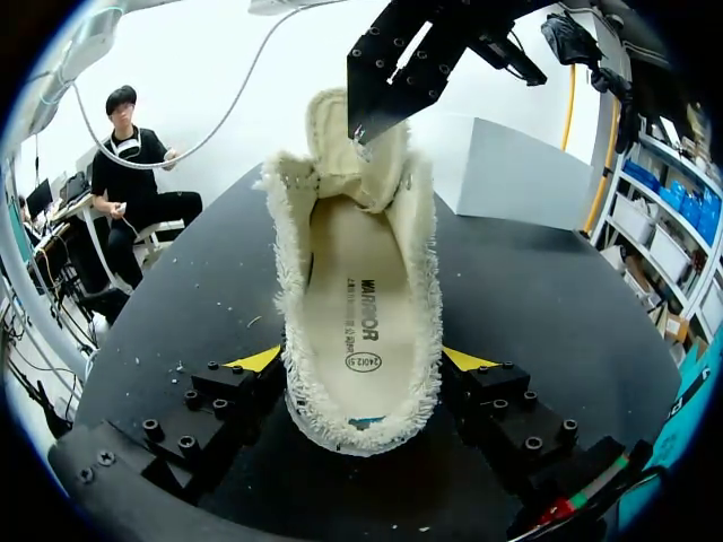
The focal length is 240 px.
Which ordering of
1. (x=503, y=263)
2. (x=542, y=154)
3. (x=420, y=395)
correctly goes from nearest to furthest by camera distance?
1. (x=420, y=395)
2. (x=503, y=263)
3. (x=542, y=154)

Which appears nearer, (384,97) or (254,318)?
(384,97)

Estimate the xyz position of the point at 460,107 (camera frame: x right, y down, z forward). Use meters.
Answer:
(0.593, -0.992, 1.140)

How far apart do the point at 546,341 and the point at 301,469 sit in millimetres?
189

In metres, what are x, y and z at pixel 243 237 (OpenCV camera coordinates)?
(-0.131, -0.033, 0.234)

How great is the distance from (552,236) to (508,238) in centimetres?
12.3

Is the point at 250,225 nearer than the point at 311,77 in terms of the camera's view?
Yes

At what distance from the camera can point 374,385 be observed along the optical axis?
9.8 centimetres

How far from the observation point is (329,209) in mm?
179

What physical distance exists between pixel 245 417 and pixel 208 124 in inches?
65.20

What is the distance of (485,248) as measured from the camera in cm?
24.4

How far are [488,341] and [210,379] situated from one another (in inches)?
6.44

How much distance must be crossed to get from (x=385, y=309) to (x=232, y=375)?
89mm

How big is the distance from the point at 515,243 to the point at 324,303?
0.256 meters

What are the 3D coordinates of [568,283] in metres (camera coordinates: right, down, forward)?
(0.239, 0.018, 0.202)

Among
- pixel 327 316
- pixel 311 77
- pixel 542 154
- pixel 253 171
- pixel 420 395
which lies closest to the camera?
pixel 420 395

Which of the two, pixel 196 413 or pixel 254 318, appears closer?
pixel 196 413

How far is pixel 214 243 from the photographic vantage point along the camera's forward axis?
22.3 centimetres

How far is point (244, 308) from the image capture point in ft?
0.513

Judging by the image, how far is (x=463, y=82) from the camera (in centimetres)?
103.4

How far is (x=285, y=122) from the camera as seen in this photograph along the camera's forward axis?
1172 millimetres

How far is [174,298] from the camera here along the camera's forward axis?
15.4cm

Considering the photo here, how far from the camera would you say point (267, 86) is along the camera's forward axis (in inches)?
39.73
